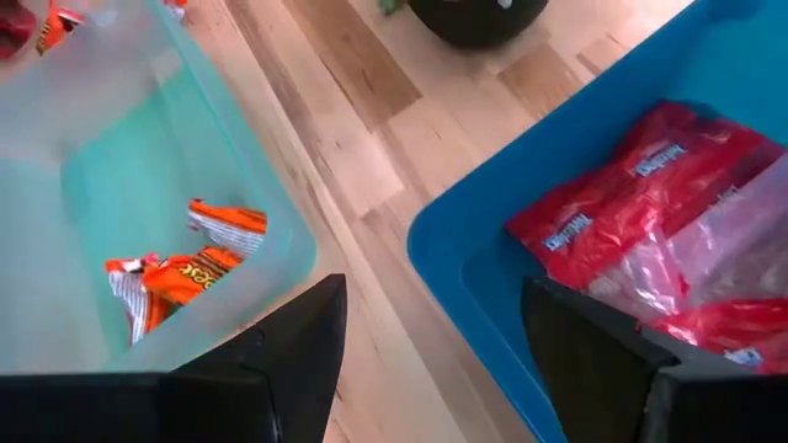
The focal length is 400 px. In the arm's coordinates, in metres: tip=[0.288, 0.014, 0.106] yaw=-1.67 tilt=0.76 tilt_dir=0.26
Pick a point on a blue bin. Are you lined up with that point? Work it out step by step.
Blue bin: at (712, 59)
Where the gripper would land, going straight down: (486, 322)
Gap right in the picture ≈ 0.115 m
Gap up in the picture ≈ 0.118 m
Picture right, in the arm's axes = (cos(yaw), sin(yaw)) = (cos(-1.67), sin(-1.67)) = (-0.099, -0.995)
Picture up, in the arm's axes = (-sin(yaw), cos(yaw)) = (0.995, -0.099)
Move = gap right × picture right + gap up × picture up = 0.115 × (-0.099, -0.995) + 0.118 × (0.995, -0.099) = (0.106, -0.126) m
New position = tip + move = (0.288, 0.014) + (0.106, -0.126) = (0.394, -0.112) m
Length of the move = √(0.106² + (-0.126)²) = 0.165 m
Lined up (within 0.02 m)? 0.165 ≥ 0.02, so no
